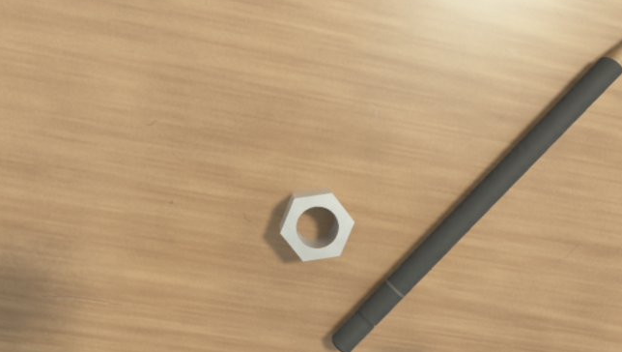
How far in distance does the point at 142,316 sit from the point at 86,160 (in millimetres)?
52

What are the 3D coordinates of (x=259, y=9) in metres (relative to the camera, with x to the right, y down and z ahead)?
(-0.015, -0.049, 0.134)

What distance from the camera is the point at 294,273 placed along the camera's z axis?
14.7 centimetres

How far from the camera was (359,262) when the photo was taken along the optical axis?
0.486 feet

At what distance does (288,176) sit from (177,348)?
0.067 meters

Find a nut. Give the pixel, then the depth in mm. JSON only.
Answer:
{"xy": [324, 243], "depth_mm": 139}

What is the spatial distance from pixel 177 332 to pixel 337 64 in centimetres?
9.9

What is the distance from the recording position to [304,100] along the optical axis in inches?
5.49

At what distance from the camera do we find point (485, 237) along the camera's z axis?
0.151 m

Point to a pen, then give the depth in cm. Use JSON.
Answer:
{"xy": [486, 194], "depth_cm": 14.1}

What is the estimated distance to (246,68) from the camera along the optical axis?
13.6cm

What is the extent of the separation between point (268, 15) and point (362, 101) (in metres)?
0.038

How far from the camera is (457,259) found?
0.496 ft

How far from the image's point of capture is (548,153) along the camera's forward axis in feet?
0.489

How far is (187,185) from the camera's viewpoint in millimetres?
140

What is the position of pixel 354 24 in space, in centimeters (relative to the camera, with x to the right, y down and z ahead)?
(1.3, -4.5, 13.8)
